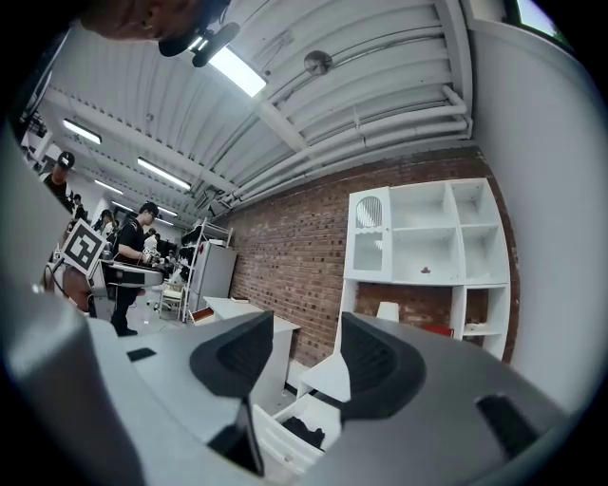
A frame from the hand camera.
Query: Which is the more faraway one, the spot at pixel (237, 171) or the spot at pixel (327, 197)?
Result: the spot at pixel (237, 171)
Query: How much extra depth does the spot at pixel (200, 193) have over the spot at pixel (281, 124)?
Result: 1.94 m
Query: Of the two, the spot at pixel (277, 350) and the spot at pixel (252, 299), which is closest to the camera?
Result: the spot at pixel (277, 350)
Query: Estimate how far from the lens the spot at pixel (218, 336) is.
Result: 0.06 m
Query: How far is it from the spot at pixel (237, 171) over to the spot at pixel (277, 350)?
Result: 2.84 m
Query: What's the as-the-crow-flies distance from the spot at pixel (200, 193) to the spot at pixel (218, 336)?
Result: 4.49 m
